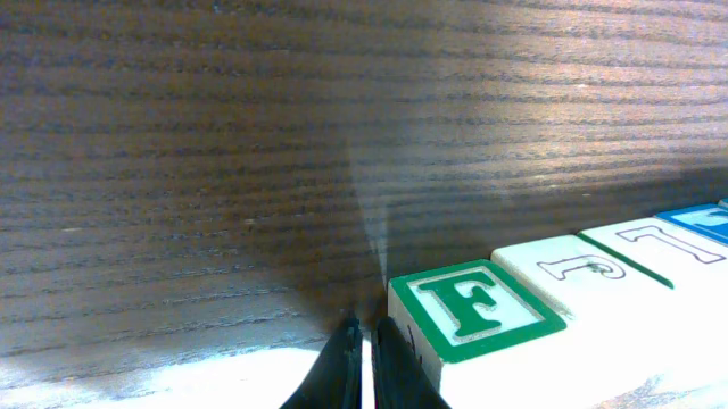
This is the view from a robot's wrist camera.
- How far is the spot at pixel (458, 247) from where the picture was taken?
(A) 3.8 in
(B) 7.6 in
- (A) 3.8 in
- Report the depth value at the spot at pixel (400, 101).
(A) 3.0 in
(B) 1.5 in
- (A) 3.0 in
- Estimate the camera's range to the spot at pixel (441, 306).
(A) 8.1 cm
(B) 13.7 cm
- (A) 8.1 cm
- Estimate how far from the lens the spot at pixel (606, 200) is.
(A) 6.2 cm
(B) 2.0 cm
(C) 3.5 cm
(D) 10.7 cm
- (D) 10.7 cm
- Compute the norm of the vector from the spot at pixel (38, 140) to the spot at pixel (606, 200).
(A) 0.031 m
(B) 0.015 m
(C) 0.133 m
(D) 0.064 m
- (C) 0.133 m
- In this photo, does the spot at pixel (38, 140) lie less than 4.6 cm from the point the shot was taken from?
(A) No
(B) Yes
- (A) No
